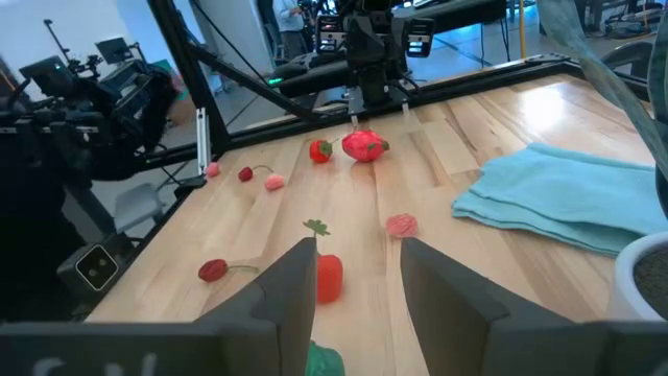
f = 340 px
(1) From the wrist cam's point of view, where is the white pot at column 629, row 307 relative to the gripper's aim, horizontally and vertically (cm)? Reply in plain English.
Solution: Move the gripper 12.8 cm to the right and 5.0 cm down.
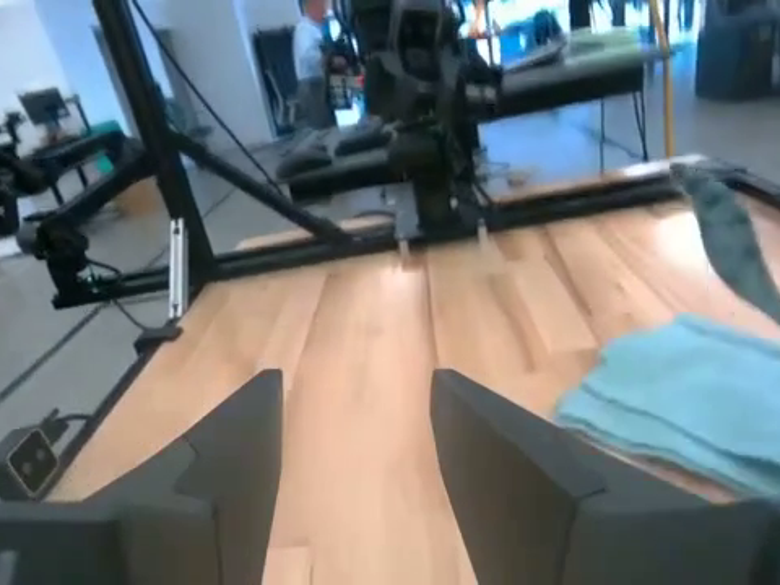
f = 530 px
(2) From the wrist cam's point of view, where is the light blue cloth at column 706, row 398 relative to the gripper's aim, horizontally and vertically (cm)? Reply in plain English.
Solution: Move the gripper 24.9 cm to the right and 13.0 cm down.
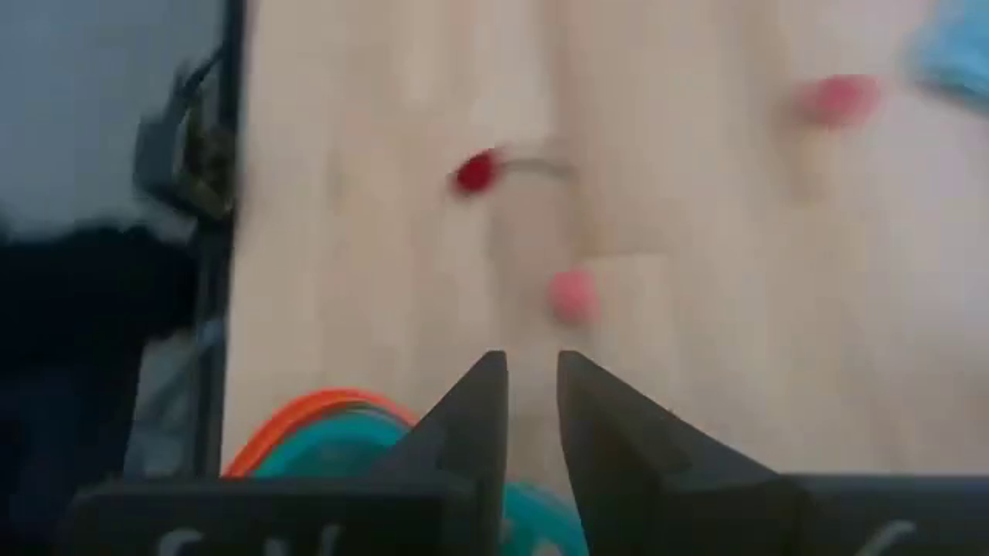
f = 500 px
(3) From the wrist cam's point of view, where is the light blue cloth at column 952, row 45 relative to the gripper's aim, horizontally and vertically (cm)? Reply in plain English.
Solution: Move the gripper 26.1 cm to the right and 8.2 cm up.
